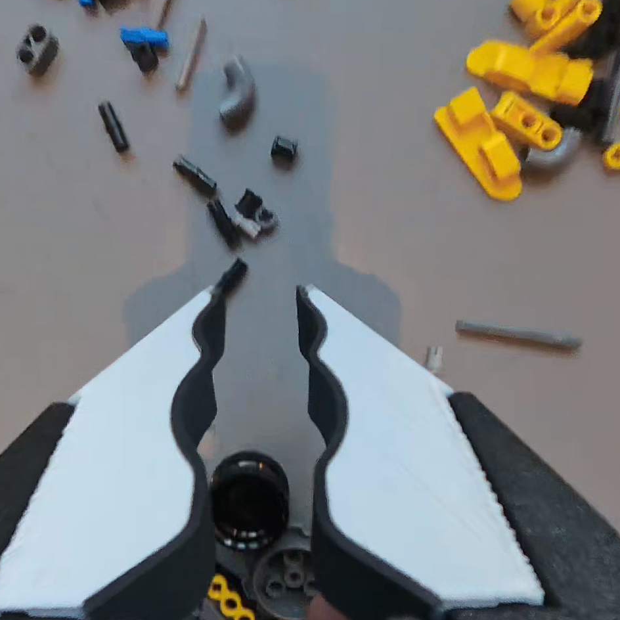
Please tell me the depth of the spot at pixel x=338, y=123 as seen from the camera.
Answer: About 7.4 inches
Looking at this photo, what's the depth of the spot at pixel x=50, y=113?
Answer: About 7.2 inches
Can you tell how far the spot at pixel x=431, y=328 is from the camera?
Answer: About 7.7 inches
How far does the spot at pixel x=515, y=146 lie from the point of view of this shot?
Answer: About 7.5 inches
